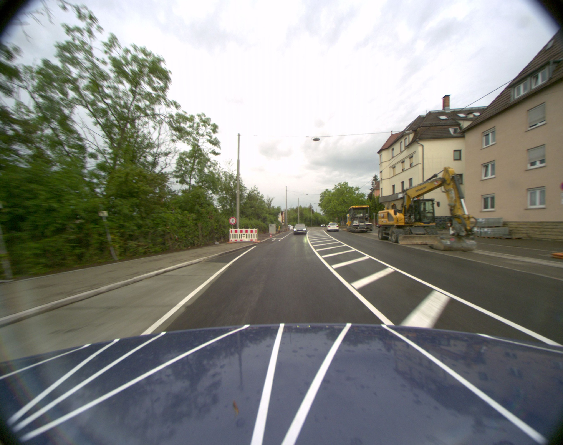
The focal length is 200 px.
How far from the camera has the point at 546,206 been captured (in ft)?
42.4

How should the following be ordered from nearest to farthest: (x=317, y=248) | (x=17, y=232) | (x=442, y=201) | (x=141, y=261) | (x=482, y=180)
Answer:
1. (x=17, y=232)
2. (x=141, y=261)
3. (x=317, y=248)
4. (x=482, y=180)
5. (x=442, y=201)

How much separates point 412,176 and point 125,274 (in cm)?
3372

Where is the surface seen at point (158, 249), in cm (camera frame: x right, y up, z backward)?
(-600, -120, -952)

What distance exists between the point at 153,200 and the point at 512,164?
24.7 m

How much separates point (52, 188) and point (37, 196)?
428 millimetres

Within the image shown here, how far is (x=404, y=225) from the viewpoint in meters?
14.3

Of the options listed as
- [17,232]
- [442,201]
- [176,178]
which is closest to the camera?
[17,232]

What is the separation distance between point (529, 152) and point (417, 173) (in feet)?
44.5

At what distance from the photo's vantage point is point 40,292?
15.6 feet

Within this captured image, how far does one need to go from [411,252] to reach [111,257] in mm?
13976

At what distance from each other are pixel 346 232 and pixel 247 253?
2458cm

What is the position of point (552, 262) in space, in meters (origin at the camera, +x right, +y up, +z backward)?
(10.68, -1.50, -7.82)

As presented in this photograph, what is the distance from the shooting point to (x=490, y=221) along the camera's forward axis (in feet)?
51.0

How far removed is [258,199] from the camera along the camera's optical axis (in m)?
29.5

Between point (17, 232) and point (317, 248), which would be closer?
point (17, 232)

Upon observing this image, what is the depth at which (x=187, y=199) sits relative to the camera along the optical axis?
45.4 ft

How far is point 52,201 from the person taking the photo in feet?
19.8

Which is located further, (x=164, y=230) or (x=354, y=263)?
(x=164, y=230)

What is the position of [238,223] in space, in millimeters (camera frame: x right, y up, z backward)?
(-3725, 132, -16695)

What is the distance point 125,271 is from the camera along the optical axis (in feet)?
22.3

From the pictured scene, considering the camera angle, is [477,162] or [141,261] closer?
[141,261]

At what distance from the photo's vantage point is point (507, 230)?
49.2 feet
